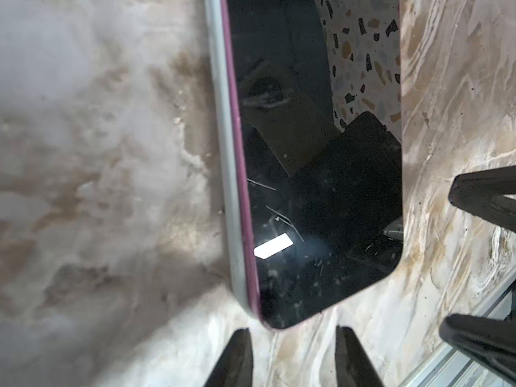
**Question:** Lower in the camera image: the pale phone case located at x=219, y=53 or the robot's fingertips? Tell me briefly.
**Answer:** In the camera image, the robot's fingertips appear lower than the pale phone case located at x=219, y=53.

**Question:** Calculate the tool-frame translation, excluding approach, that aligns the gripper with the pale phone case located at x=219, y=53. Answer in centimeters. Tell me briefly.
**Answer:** Go 2.2 centimeters left and 7.2 centimeters up.

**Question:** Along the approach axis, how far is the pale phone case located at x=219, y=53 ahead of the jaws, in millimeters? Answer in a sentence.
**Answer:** The forward offset of the pale phone case located at x=219, y=53 from the gripper's fingertips along the tool axis is 41 millimeters.

